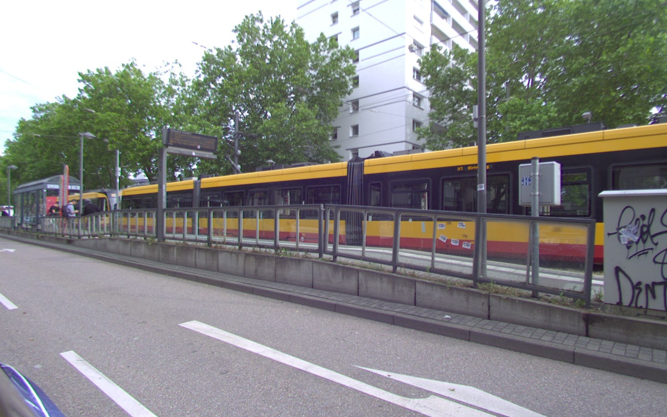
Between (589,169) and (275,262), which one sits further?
(589,169)

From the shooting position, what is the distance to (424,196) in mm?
14166

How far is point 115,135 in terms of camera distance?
37.9m

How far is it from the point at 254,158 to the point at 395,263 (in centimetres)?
3429

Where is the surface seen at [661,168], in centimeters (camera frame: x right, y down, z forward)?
(857, -103, 982)

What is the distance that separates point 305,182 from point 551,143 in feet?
28.7

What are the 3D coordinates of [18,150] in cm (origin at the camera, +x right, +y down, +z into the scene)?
(-5380, -955, 6387)

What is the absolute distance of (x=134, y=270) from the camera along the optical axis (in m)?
9.86

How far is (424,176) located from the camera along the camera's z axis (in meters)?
11.6

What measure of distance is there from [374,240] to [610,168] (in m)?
6.72

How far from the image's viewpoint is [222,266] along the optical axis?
27.3ft

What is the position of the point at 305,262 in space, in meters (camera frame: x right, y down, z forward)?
(-0.50, 0.92, 6.58)

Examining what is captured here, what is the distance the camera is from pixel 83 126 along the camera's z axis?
41708 mm

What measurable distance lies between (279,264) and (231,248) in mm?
2370

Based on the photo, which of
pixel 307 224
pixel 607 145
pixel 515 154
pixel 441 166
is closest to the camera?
pixel 607 145

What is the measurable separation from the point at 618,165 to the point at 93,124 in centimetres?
4563

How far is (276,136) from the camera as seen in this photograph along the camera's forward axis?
35388 mm

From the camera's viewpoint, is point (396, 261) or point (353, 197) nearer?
point (396, 261)

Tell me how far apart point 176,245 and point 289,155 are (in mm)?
31531

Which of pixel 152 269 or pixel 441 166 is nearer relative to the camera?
pixel 152 269

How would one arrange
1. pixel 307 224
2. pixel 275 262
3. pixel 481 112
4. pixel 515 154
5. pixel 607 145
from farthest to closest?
pixel 307 224 > pixel 515 154 > pixel 607 145 > pixel 275 262 > pixel 481 112

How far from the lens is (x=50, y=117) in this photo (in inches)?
1972

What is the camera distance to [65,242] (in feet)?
53.7
